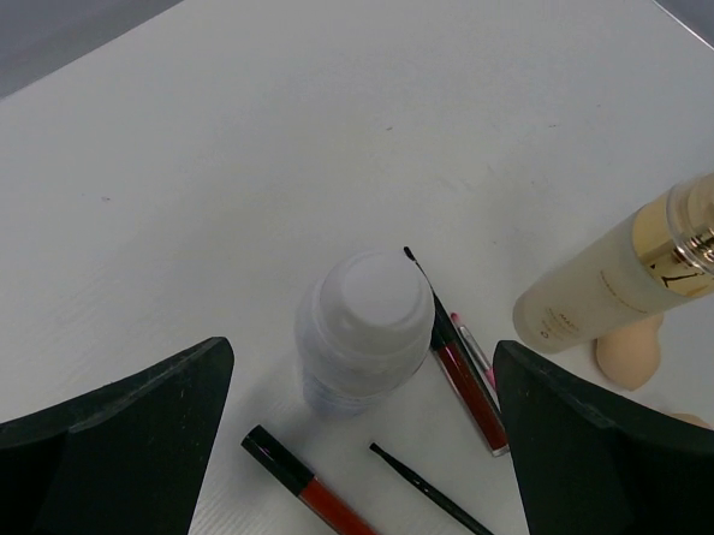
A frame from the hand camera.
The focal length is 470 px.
If rows were numbered upward starting from the bottom edge, which of the pink pencil at pixel (477,349) or the black brush at pixel (451,507) would be in a lower-numbered row?
=> the black brush
If the photo is rotated 90 degrees clockwise, which ends up farther right: the black brush at pixel (451,507) or the pink pencil at pixel (477,349)?
=> the pink pencil
Would at least one of these be false in the camera view: 'the pink pencil at pixel (477,349) is right of the gripper', 'the gripper is left of the pink pencil at pixel (477,349)'?
=> no
